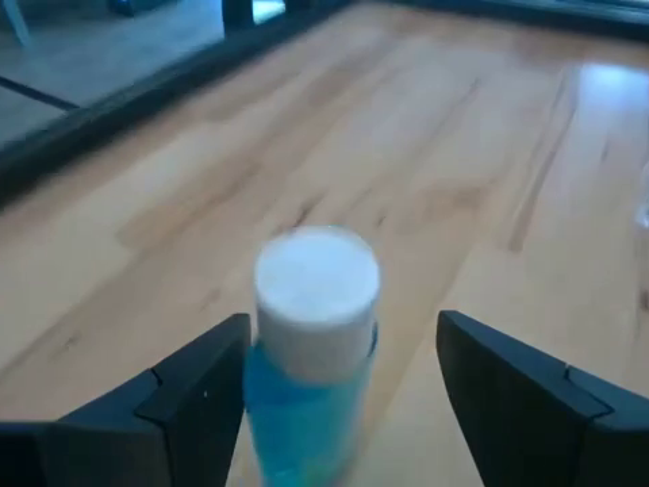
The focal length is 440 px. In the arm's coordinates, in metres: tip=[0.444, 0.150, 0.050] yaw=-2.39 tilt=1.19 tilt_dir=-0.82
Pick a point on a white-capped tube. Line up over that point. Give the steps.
White-capped tube: pixel (314, 344)
Spot straight below the gripper: (342, 429)
Error right in the picture ≈ -0.008 m
Error up in the picture ≈ -0.025 m (measured parallel to the ground, though from here the point appears above the landing spot)
Picture right, in the arm's axes = (cos(yaw), sin(yaw)) = (cos(-2.39), sin(-2.39)) = (-0.731, -0.683)
Picture up, in the arm's axes = (-sin(yaw), cos(yaw)) = (0.683, -0.731)
Move = error right × picture right + error up × picture up = -0.008 × (-0.731, -0.683) + (-0.025) × (0.683, -0.731) = (-0.011, 0.024) m
Target = tip + move = (0.444, 0.150) + (-0.011, 0.024) = (0.433, 0.174) m
Distance to move = √((-0.011)² + 0.024²) = 0.026 m
Lined up before the move (within 0.02 m)? 0.026 ≥ 0.02, so no
